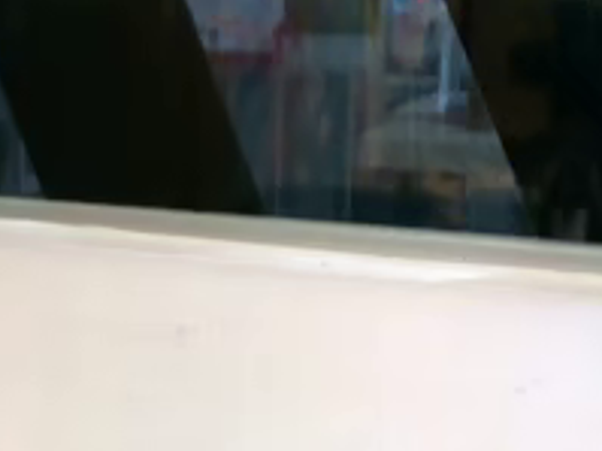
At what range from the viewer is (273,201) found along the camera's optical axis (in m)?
0.816

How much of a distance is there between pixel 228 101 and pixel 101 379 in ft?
0.863

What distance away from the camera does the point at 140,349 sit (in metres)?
0.826

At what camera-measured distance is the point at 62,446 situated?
85.9cm

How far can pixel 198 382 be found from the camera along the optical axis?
818 mm

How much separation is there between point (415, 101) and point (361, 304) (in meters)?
0.160

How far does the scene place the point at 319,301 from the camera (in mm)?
784

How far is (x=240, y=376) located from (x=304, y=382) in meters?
0.053

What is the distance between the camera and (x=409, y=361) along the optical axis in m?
0.776

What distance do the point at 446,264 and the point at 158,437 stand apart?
0.928 feet

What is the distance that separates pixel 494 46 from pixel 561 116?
69 millimetres

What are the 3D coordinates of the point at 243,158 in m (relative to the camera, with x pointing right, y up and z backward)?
(-0.050, 0.055, -0.814)

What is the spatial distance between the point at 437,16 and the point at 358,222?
169 millimetres

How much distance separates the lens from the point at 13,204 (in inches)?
34.01

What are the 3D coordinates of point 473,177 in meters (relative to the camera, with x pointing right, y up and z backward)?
(0.126, 0.037, -0.776)

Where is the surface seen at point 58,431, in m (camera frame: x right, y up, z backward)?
(-0.217, -0.184, -0.858)

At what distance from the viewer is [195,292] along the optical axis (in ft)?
2.644

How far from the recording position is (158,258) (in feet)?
2.653
